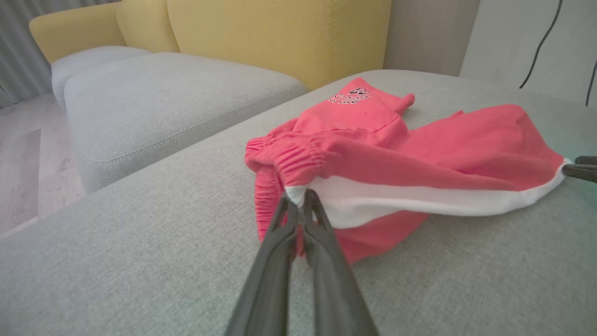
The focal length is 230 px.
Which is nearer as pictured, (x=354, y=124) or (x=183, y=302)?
(x=183, y=302)

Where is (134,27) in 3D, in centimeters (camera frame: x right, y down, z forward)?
(-118.4, -108.6, 157.4)

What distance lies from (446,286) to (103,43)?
275.7cm

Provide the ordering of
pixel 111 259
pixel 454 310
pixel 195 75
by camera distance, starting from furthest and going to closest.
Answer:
pixel 195 75 → pixel 111 259 → pixel 454 310

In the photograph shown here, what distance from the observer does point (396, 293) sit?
137mm

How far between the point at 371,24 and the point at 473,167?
2.108 ft

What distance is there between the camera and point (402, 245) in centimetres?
15.9

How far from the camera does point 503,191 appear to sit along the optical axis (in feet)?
0.56

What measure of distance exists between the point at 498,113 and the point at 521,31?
842 mm

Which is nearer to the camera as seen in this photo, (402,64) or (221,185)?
(221,185)

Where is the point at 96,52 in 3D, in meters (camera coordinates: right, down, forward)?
(-1.442, -0.905, 1.551)

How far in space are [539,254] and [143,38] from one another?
83.80 inches

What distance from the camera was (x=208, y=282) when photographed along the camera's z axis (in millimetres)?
145

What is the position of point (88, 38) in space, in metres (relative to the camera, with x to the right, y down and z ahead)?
(-1.753, -1.173, 1.792)

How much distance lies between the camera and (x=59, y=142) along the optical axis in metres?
1.25

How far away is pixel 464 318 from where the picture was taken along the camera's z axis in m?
0.13

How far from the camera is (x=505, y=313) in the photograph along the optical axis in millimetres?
128

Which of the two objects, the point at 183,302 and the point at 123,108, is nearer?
the point at 183,302

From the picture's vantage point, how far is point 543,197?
19.4 cm

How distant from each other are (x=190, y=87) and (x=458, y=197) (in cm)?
59.5

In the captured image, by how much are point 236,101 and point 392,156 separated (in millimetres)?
472

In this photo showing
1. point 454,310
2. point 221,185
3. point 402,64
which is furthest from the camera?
point 402,64

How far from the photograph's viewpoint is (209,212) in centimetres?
19.4
